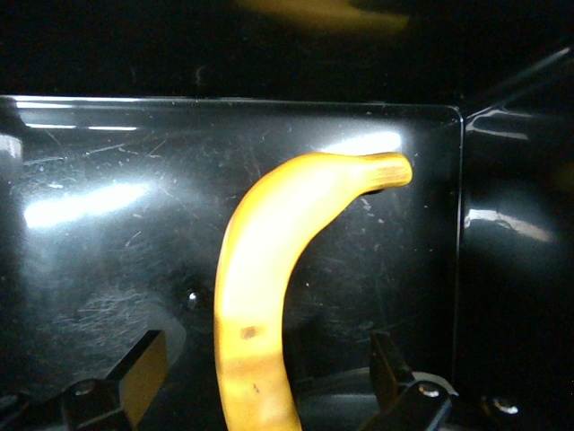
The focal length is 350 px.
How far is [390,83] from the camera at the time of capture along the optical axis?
0.552 feet

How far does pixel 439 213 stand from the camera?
19.9 cm

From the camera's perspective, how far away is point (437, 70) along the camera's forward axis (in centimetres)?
15.6

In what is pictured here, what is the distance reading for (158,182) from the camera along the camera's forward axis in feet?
0.613

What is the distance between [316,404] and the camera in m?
0.200

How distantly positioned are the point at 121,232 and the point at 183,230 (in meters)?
0.033

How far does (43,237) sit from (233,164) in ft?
0.357

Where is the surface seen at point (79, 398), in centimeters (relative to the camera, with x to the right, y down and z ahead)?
(-6.1, 5.2, 10.0)

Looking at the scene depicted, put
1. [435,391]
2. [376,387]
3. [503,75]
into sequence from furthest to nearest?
[503,75]
[376,387]
[435,391]

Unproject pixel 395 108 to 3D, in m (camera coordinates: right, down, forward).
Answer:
(0.059, -0.062, 0.194)

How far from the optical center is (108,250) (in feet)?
0.614

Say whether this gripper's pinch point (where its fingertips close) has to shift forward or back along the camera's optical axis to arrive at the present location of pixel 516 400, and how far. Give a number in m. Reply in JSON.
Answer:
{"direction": "back", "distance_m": 0.068}

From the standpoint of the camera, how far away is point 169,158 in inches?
7.34

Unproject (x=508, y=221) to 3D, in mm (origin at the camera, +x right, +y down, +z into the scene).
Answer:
(108, 1, 169)

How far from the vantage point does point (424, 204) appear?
198 mm

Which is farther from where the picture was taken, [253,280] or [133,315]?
[133,315]

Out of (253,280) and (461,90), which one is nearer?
(253,280)

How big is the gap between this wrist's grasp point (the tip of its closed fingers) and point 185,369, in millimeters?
61

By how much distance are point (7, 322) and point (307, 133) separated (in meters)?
0.191

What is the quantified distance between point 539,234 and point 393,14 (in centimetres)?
11.4

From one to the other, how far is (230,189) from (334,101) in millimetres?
74

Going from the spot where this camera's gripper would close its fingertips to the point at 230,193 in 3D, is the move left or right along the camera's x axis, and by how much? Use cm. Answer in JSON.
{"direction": "left", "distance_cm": 2.2}

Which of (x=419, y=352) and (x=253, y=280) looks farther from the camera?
(x=419, y=352)

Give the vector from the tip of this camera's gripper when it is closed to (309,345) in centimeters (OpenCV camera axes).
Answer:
(2.2, 0.9, 3.3)

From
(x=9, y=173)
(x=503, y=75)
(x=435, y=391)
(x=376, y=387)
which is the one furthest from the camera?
(x=9, y=173)

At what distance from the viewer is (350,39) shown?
0.427 feet

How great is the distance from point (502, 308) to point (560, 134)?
0.086 metres
